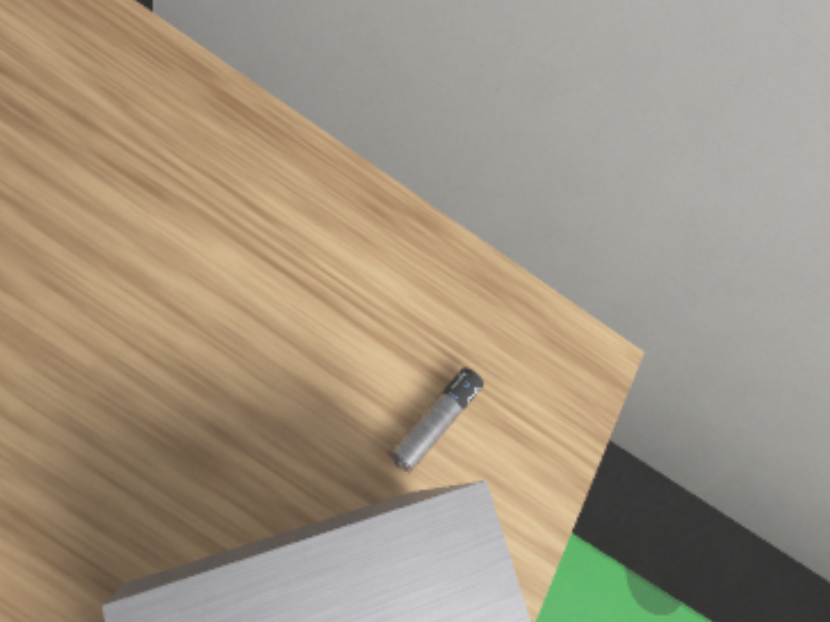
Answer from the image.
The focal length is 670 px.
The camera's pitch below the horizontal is 65°.
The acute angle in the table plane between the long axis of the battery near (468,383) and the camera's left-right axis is 48°.
